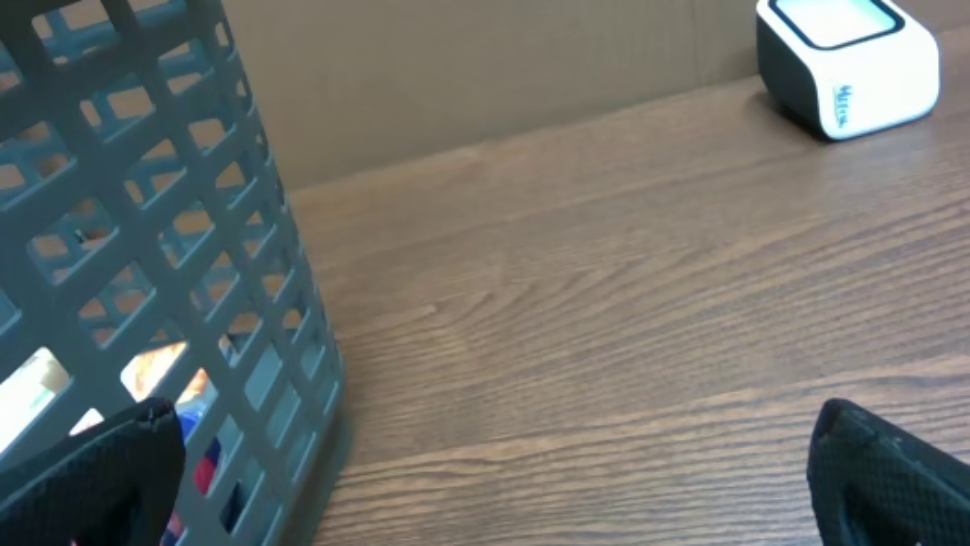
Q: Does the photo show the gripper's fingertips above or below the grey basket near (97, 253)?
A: below
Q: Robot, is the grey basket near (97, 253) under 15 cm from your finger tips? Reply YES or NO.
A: YES
